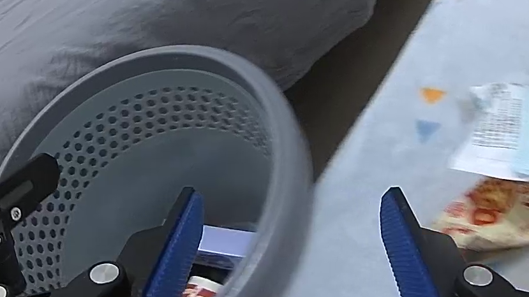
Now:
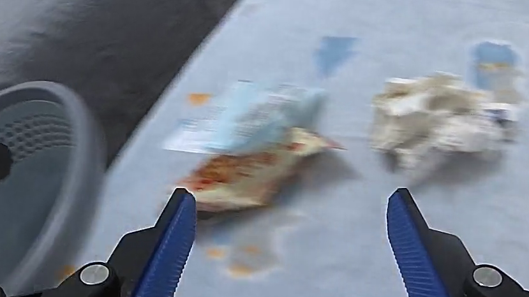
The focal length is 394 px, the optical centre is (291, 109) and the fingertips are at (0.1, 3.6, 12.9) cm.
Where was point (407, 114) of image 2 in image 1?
out of view
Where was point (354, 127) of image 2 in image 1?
out of view
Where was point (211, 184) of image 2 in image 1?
[494, 215]
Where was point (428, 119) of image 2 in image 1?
out of view
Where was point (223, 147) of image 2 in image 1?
out of view
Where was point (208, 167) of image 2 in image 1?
[480, 192]
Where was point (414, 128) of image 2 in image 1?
out of view
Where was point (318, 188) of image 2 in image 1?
out of view
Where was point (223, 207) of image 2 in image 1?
[509, 244]
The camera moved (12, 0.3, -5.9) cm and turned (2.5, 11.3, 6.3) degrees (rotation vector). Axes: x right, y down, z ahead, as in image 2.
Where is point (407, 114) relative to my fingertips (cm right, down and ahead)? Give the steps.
In image 1: out of view, so can't triangulate
Depth ≈ 22.0 cm
Right of the camera ≈ 6.7 cm
Down from the camera ≈ 0.3 cm
From the fingertips = (right, down, depth) - fingertips = (6.7, 0.3, 22.0) - (0.1, 3.6, 12.9) = (6.6, -3.3, 9.1) cm
Between the fingers? no
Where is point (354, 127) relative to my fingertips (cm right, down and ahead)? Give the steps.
In image 1: out of view, so can't triangulate
Depth ≈ 28.8 cm
Right of the camera = (x - centre x) × depth / focal length = (354 - 291) × 28.8 / 394 = 4.6 cm
Down from the camera = (y - centre y) × depth / focal length = (127 - 109) × 28.8 / 394 = 1.3 cm
From the fingertips = (right, down, depth) - fingertips = (4.6, 1.3, 28.8) - (0.1, 3.6, 12.9) = (4.5, -2.3, 15.9) cm
Between the fingers? no
